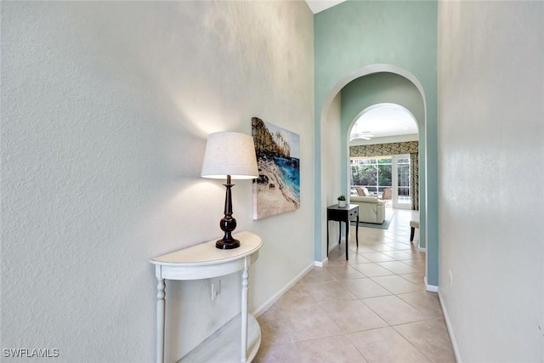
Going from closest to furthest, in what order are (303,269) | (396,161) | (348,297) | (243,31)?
(243,31)
(348,297)
(303,269)
(396,161)

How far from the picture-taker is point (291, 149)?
256 cm

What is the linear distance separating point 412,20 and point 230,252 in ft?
10.5

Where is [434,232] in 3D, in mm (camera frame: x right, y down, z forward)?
(1771, 555, 2482)

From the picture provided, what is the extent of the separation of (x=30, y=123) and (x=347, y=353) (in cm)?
214

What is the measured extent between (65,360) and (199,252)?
644 millimetres

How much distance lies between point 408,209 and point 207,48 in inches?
385

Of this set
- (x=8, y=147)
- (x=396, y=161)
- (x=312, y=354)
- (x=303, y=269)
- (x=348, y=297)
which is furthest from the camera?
(x=396, y=161)

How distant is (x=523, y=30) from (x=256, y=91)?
1.67m

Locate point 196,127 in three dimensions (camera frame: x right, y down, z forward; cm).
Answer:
(-49, -36, 149)

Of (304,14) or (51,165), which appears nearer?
(51,165)

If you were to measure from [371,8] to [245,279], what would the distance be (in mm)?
3440

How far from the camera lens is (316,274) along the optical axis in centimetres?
297

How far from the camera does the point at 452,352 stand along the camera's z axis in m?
1.61

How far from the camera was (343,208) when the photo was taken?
360 centimetres

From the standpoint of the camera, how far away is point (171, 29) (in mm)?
1345

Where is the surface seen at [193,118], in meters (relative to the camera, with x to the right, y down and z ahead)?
(-0.51, -0.41, 1.47)

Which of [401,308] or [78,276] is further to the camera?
[401,308]

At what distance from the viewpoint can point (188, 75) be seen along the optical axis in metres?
1.45

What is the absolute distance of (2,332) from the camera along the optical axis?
2.47 ft

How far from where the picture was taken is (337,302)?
229cm

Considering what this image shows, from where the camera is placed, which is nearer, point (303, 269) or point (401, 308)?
point (401, 308)

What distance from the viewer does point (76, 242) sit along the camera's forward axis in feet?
3.05
